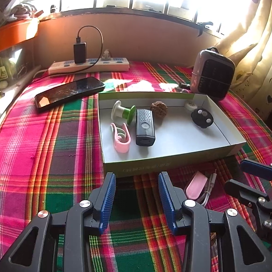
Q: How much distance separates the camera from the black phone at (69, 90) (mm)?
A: 284 mm
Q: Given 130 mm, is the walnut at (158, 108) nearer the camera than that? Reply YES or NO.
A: NO
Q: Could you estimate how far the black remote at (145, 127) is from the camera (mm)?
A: 209 mm
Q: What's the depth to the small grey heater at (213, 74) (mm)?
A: 306 mm
